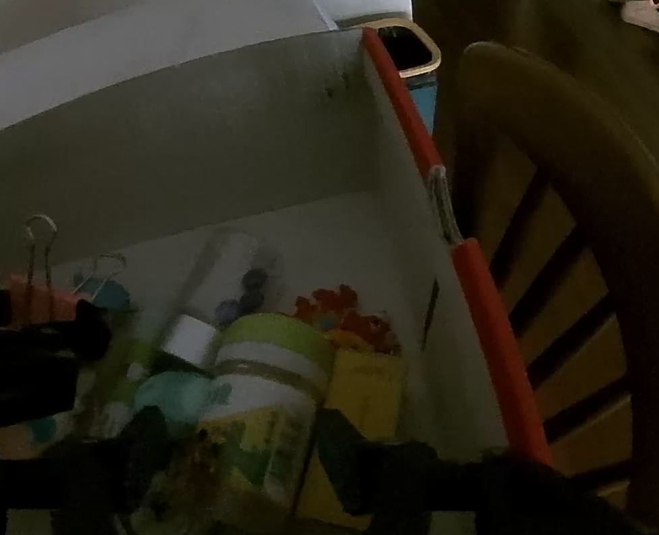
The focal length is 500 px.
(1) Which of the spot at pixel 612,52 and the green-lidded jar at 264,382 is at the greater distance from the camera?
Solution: The spot at pixel 612,52
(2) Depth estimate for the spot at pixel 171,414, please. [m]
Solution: 0.183 metres
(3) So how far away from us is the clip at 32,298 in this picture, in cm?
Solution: 19.5 centimetres
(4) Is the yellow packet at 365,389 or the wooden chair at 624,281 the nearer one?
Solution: The yellow packet
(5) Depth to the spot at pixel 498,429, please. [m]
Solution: 0.116 metres
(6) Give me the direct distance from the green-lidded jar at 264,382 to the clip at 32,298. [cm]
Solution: 11.8 centimetres
